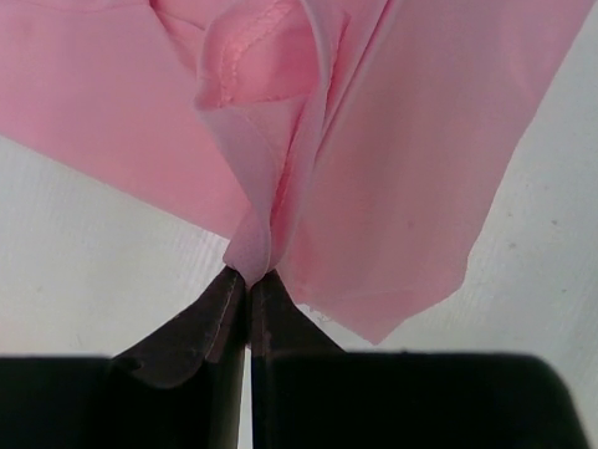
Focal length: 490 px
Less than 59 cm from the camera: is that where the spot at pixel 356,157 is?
yes
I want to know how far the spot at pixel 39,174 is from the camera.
27.3 cm
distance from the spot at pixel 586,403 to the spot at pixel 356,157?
19.7 cm
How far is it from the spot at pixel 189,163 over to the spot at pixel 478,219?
16.3 cm
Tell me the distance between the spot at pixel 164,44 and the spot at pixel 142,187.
8.0 cm
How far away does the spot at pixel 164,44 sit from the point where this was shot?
25.8 cm
